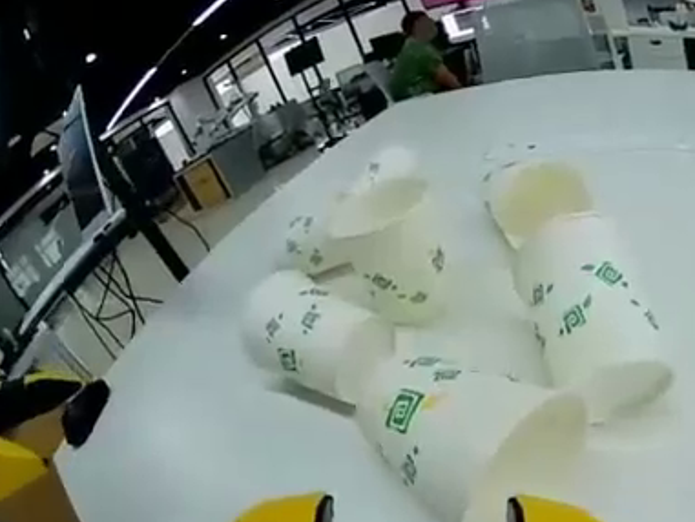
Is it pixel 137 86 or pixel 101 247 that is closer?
pixel 101 247

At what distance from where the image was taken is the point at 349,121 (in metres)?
4.382

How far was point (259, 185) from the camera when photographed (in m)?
4.404

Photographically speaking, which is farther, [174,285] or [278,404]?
[174,285]

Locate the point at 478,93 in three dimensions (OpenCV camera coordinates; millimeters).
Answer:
(321, -447, 890)

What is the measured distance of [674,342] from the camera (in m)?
0.149

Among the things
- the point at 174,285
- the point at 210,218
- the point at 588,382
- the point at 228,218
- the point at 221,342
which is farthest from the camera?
the point at 210,218

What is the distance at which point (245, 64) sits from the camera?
198.55 inches

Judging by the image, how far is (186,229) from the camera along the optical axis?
4.376m

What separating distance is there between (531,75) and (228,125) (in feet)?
13.696

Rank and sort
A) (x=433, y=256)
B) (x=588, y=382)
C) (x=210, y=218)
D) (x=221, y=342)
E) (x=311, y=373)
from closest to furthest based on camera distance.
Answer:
(x=588, y=382) < (x=311, y=373) < (x=433, y=256) < (x=221, y=342) < (x=210, y=218)

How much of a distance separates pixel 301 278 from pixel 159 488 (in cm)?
20.2

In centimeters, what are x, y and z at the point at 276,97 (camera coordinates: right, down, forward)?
(-108.0, -232.8, 505.4)

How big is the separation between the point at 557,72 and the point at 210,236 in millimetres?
3236

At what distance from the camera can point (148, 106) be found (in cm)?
528.6

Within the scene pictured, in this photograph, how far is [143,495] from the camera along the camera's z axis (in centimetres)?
23.6

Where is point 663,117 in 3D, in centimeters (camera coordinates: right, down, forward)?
(44.4, -23.5, 39.1)

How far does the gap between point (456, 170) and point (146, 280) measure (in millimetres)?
3844

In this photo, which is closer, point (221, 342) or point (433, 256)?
point (433, 256)

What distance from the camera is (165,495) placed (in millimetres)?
226

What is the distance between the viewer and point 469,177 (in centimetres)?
43.3

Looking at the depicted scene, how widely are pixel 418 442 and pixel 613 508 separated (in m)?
0.092

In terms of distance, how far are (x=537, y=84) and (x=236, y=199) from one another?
157.19 inches
